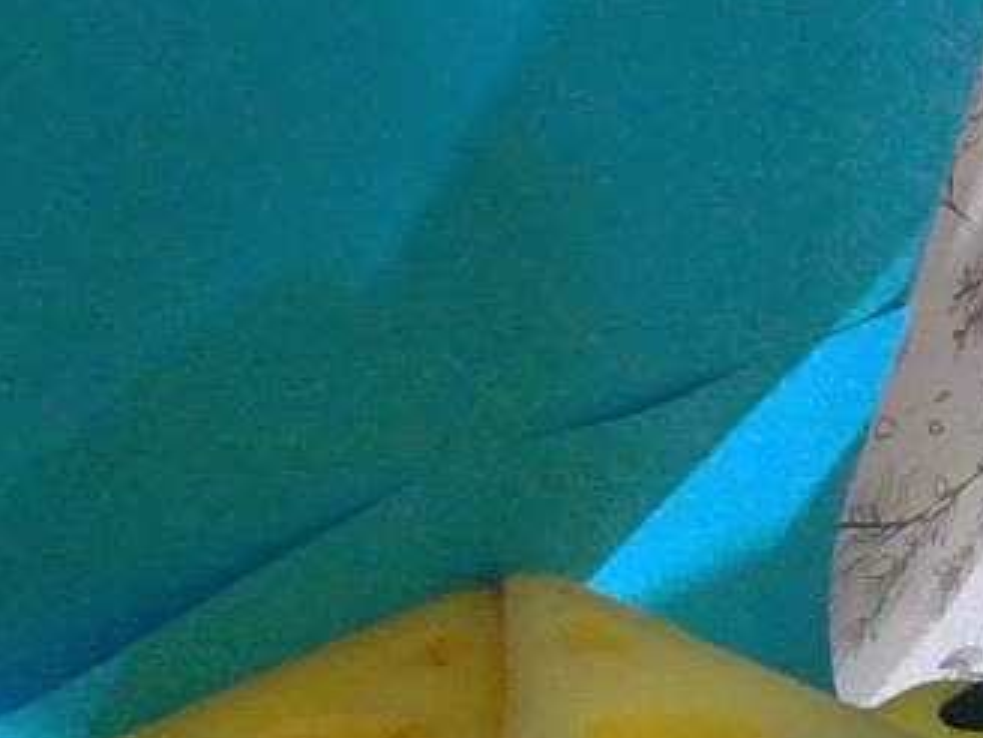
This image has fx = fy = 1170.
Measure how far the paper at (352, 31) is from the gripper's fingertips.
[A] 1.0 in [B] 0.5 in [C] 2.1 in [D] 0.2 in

C

